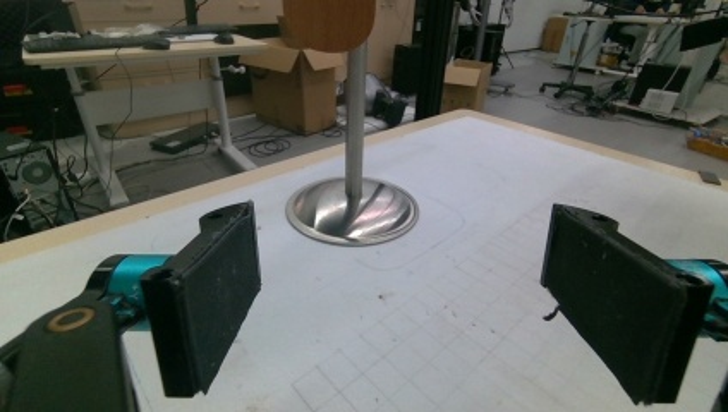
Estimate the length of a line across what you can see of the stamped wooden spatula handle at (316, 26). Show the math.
Actual size ≈ 6.3 cm
Edge pixels: (287, 26), (371, 26)
Apparent size = 371 - 287 = 84 px
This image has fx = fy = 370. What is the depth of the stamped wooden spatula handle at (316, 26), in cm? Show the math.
Depth = focal length * actual size / apparent size = 370 * 6.3 / 84 = 27.8 cm
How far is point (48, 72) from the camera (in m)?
1.948
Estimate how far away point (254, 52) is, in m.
1.536
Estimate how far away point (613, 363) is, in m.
0.075
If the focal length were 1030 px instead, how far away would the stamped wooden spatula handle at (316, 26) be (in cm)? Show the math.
Depth = focal length * actual size / apparent size = 1030 * 6.3 / 84 = 77.2 cm
